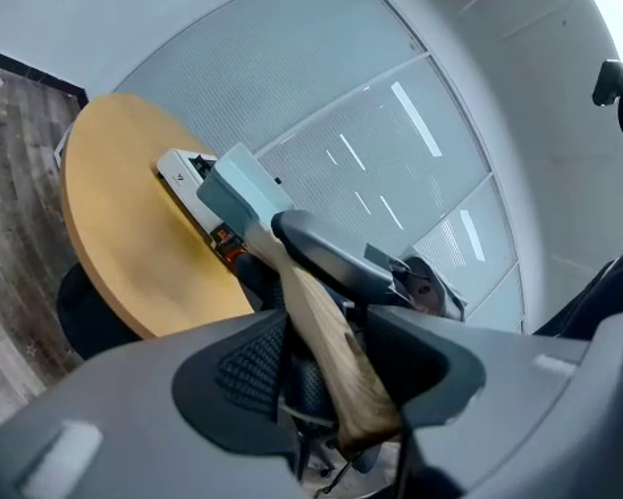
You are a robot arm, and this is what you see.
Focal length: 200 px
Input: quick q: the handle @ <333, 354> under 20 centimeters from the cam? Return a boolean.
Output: True
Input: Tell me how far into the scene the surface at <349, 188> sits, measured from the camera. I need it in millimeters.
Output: Approximately 1135 millimeters.
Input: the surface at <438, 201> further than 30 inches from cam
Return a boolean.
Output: True
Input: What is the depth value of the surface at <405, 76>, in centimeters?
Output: Approximately 92.2 centimeters.
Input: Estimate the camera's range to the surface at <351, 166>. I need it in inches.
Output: Approximately 43.0 inches.
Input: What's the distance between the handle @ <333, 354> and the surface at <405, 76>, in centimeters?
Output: Approximately 157.2 centimeters.
